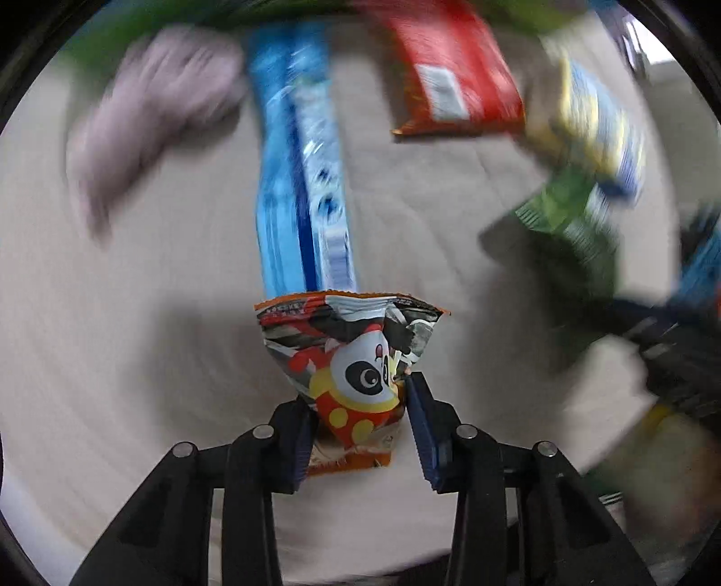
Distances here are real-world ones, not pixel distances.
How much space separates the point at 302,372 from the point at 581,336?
0.220 meters

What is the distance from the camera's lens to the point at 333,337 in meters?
0.079

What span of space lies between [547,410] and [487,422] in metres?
0.070

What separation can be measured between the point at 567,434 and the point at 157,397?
0.353 metres

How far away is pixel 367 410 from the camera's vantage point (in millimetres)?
82

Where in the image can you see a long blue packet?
(302,180)

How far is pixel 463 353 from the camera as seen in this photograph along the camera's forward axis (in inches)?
5.99

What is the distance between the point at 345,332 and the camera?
0.261 ft

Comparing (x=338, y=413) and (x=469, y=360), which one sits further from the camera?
(x=469, y=360)

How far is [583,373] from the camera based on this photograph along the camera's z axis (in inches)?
7.38

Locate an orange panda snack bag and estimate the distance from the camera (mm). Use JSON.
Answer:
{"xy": [351, 360], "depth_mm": 80}

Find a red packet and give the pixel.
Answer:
[451, 76]

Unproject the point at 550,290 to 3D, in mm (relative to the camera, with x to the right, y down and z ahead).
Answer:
(128, -11, 159)

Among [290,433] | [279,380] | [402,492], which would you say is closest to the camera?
[290,433]

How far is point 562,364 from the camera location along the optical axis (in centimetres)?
17.7

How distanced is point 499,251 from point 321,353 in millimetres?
120

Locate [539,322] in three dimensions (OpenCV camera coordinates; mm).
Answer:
(119, 11, 162)

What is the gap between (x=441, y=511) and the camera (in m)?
0.189

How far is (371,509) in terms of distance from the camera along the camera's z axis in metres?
0.169

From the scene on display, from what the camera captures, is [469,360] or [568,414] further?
[568,414]
